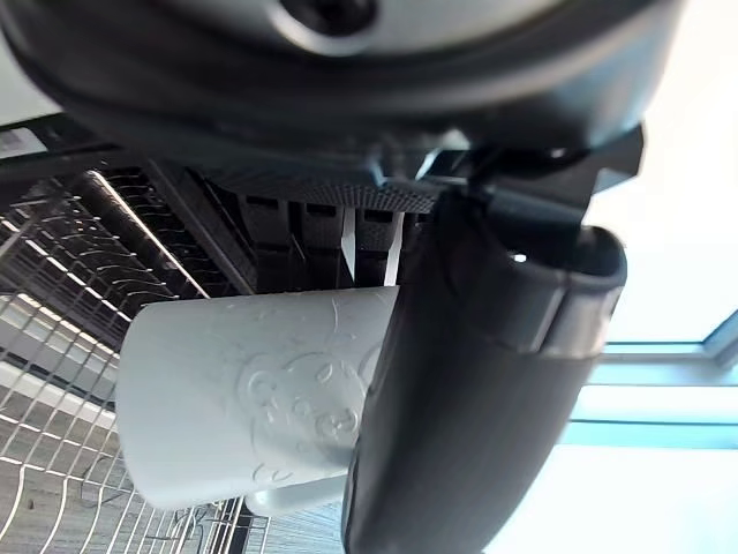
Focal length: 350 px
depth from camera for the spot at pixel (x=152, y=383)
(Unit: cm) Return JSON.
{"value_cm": 10.2}
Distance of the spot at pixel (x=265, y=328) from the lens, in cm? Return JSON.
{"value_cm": 11.2}
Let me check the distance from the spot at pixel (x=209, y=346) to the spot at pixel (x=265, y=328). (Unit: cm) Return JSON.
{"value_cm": 1.7}
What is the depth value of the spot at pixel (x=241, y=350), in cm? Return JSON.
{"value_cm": 10.9}
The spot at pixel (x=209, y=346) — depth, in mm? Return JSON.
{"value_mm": 108}
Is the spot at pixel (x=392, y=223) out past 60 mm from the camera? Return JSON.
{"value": true}
